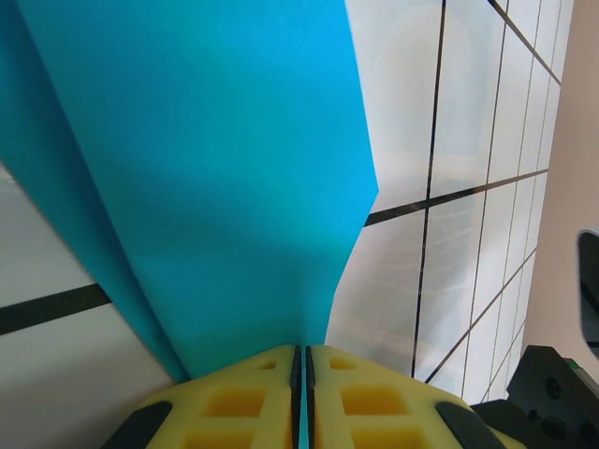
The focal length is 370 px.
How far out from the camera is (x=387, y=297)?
0.146 m

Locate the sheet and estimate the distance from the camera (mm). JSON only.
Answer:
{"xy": [215, 187], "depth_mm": 71}

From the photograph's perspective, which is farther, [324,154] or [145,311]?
[324,154]

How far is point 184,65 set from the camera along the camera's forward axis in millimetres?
63

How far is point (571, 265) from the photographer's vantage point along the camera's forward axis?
515mm

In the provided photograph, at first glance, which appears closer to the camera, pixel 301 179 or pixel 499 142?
pixel 301 179

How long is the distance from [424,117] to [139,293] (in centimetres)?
12.8

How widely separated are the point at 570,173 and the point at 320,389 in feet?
1.867

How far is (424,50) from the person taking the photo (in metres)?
0.140

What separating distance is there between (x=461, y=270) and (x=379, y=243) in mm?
113

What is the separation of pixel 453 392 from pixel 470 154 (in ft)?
0.526

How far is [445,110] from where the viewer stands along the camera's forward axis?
165 mm

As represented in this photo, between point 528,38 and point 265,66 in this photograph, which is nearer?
point 265,66

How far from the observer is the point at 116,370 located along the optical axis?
6.5 centimetres

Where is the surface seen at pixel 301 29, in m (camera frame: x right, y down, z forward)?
(0.001, -0.044, 0.083)

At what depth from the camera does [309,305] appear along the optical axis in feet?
0.324

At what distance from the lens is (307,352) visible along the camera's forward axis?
8.8 cm

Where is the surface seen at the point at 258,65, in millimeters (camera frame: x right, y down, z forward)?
(-8, -33, 74)
